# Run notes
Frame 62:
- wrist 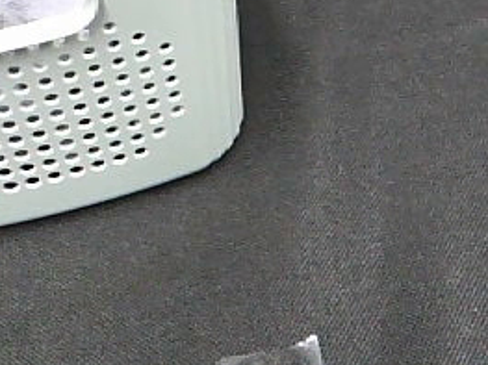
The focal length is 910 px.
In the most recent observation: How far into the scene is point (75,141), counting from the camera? ~40.2 centimeters.
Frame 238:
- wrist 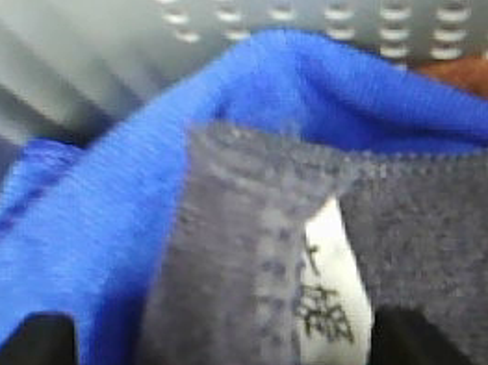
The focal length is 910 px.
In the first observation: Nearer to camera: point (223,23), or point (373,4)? Point (223,23).
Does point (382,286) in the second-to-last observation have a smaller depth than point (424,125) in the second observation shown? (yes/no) No.
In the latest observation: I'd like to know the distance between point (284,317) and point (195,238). ~1.9 centimeters.
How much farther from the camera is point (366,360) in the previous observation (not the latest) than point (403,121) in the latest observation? 21.8 centimeters.
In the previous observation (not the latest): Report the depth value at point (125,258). ~42.8 centimeters.
